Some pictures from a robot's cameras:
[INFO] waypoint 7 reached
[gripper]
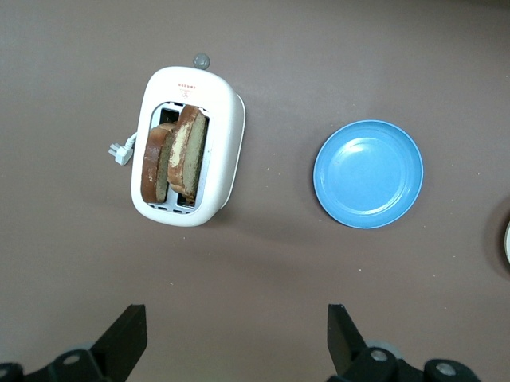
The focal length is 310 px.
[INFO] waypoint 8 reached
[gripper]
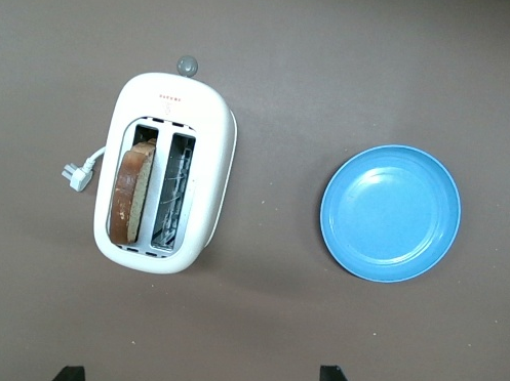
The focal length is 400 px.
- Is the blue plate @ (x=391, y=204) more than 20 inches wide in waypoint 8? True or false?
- False.
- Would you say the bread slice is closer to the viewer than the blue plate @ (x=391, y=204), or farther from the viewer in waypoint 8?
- Closer.
